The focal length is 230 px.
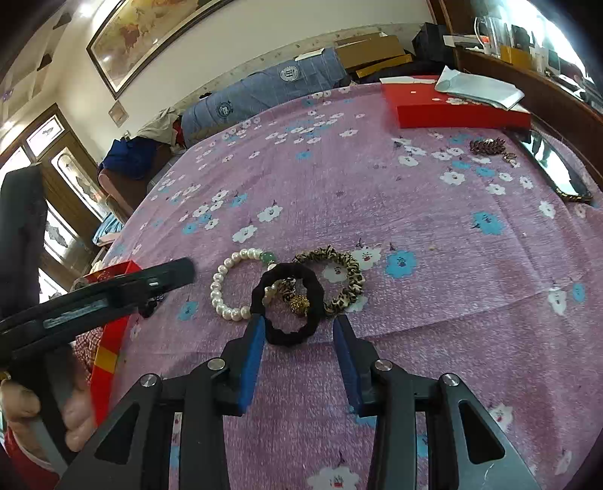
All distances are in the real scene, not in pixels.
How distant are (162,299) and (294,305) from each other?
6.33 inches

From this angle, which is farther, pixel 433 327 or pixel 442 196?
pixel 442 196

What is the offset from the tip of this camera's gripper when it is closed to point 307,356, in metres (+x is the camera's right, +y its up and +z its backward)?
(0.005, -0.023, -0.007)

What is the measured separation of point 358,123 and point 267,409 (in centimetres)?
38.0

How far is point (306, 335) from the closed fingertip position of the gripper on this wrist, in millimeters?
15

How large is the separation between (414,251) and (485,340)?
0.267 ft

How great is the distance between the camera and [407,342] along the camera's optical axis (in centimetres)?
11.9

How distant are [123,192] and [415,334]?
6.459 feet

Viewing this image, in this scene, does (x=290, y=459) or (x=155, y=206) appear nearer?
(x=290, y=459)

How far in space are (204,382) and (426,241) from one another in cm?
16.4

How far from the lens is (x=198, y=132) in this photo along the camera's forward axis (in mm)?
1561

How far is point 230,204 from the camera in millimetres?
286

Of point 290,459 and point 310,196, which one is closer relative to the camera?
point 290,459

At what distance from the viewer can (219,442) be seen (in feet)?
0.144

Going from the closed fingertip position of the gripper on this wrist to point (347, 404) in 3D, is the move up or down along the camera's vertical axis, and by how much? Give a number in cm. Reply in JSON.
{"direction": "down", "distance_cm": 4.4}

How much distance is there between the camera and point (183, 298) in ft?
0.691

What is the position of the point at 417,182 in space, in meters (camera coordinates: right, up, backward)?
(0.114, 0.074, -0.192)

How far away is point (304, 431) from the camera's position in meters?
0.107

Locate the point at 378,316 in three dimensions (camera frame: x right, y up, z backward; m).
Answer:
(0.050, -0.035, -0.136)

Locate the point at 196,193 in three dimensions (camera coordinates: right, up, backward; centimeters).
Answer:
(-17.3, 11.3, -35.7)

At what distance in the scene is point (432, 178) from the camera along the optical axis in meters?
0.189

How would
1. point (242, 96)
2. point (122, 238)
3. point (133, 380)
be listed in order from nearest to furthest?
point (133, 380)
point (122, 238)
point (242, 96)

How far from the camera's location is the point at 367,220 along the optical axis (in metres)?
0.186

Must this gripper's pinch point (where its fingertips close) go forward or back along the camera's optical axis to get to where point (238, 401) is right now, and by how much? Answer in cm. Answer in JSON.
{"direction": "back", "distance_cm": 6.9}

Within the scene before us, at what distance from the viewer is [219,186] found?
0.339 metres

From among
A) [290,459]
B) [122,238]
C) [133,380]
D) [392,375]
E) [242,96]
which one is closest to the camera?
[392,375]

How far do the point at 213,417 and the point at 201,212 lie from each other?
0.976 ft
